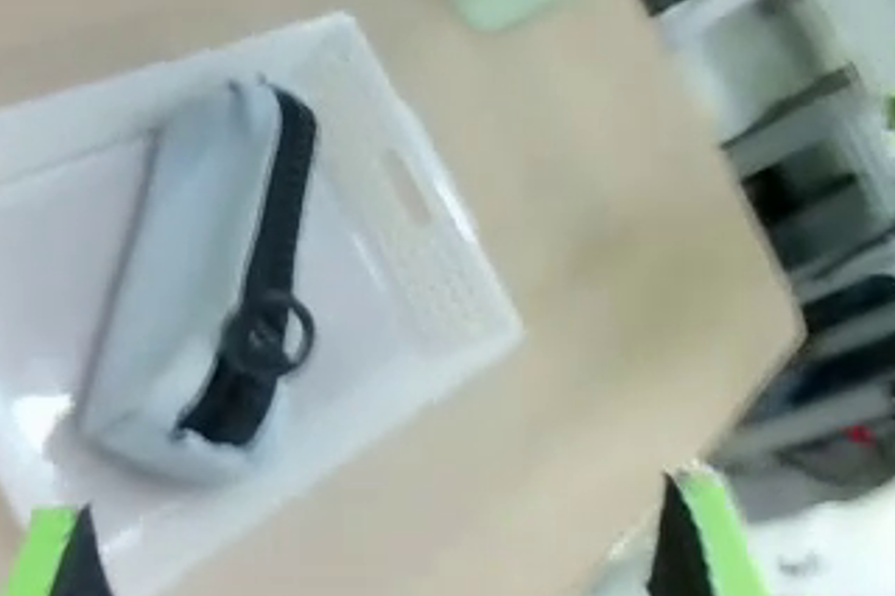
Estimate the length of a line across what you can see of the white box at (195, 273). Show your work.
Real size ≈ 21.1 cm
Opposite edges: (100, 82), (302, 488)
Apparent size = sqrt((302 - 100)^2 + (488 - 82)^2) = 453 px
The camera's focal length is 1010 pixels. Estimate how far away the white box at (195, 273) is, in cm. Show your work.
Distance from the camera = focal length * real size / apparent size = 1010 * 21.1 / 453 = 47.0 cm
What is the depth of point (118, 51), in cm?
56.3
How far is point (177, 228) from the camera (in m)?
0.49
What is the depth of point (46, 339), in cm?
47.8
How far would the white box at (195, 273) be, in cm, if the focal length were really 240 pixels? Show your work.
Distance from the camera = focal length * real size / apparent size = 240 * 21.1 / 453 = 11.2 cm
